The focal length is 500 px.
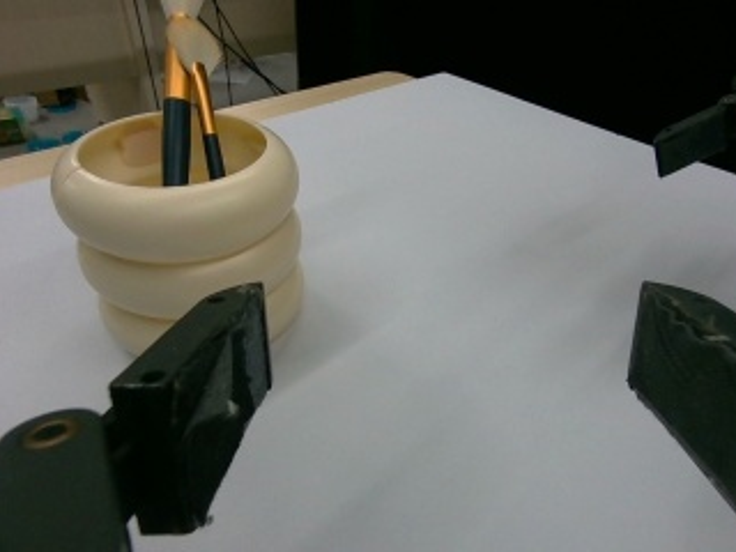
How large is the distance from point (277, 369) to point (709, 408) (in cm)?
21.3

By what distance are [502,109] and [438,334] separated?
0.378m

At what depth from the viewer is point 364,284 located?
313 millimetres

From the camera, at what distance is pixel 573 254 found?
0.349m

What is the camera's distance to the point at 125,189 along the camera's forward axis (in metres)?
0.200

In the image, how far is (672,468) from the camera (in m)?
0.220

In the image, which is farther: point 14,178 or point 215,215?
point 14,178

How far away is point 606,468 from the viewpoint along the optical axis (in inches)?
8.62

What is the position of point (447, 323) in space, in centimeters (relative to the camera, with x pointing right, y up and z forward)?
(4.7, -2.7, 28.9)

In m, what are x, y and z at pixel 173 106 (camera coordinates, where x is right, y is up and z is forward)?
(-0.092, 0.080, 0.245)

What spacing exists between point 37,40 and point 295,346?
4.972 feet

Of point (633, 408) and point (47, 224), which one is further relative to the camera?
point (47, 224)

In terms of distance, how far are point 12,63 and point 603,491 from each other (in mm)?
1670

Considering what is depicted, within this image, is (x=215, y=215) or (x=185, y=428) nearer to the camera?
(x=185, y=428)

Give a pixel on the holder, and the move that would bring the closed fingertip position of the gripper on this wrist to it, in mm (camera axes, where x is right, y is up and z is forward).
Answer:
(178, 231), offset (-93, 25, 90)

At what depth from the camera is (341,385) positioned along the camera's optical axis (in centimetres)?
25.2

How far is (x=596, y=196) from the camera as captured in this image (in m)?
0.412

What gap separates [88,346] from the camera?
267 millimetres
